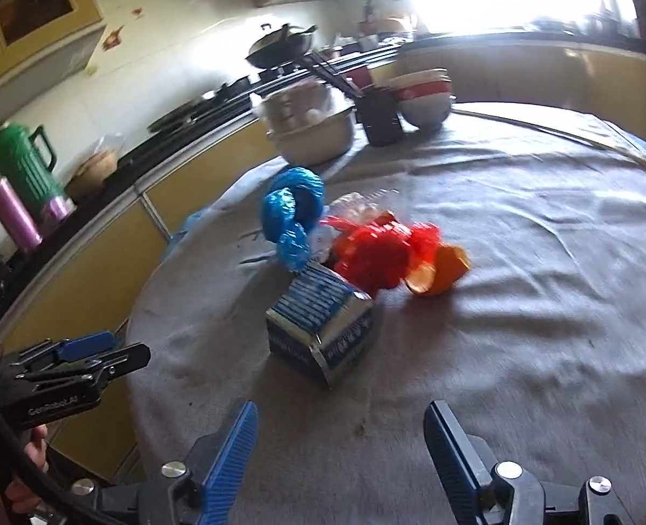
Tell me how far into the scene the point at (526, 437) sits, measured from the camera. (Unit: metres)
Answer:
0.136 metres.
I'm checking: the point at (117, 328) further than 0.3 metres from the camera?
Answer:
Yes.
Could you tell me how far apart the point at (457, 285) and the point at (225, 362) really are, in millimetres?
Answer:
206 millimetres.
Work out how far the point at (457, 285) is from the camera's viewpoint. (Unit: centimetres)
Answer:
24.6 centimetres.
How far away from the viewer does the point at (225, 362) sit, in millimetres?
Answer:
273 millimetres.
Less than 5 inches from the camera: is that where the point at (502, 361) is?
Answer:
No.
